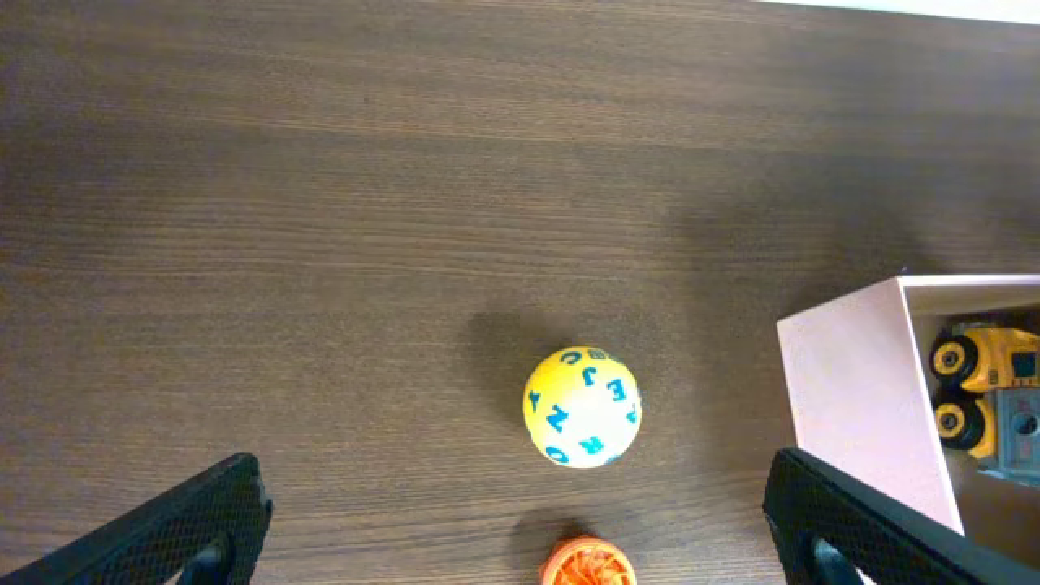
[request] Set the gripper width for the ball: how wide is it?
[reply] 6.2cm
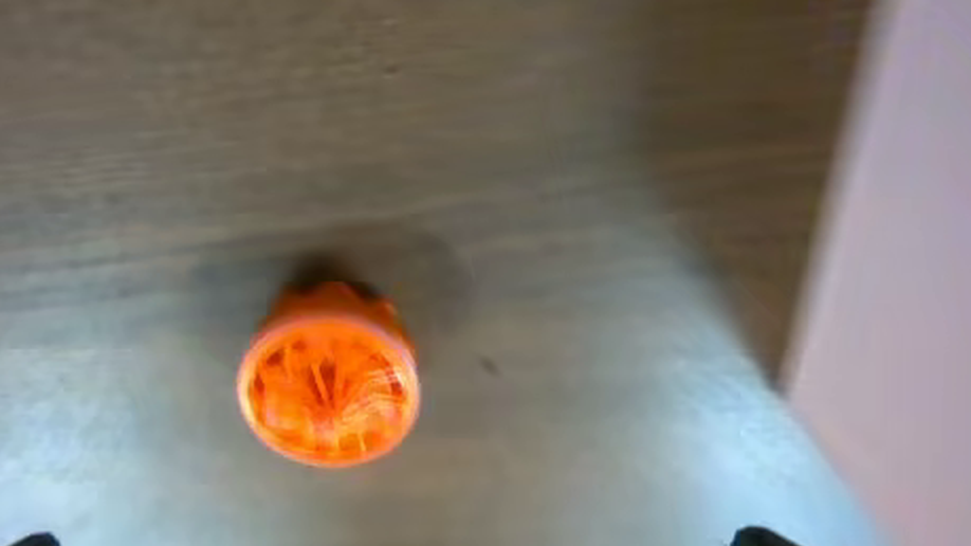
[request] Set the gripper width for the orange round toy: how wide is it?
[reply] 5.2cm
